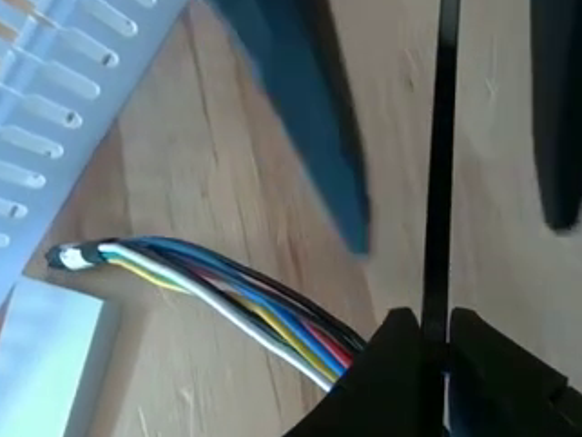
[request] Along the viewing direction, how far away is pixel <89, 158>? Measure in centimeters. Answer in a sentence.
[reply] Pixel <89, 158> lies at roughly 25.9cm from the camera.
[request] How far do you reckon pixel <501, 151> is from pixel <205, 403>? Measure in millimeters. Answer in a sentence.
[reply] Pixel <205, 403> lies at a distance from pixel <501, 151> of about 122mm.
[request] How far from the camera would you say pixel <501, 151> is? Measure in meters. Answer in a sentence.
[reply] The estimated depth of pixel <501, 151> from the camera is 0.161m.
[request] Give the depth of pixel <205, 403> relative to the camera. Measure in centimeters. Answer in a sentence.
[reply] Seen from the camera, pixel <205, 403> lies at a depth of 19.4cm.
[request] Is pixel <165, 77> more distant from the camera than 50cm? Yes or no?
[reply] no
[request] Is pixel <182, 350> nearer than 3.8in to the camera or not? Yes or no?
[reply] no
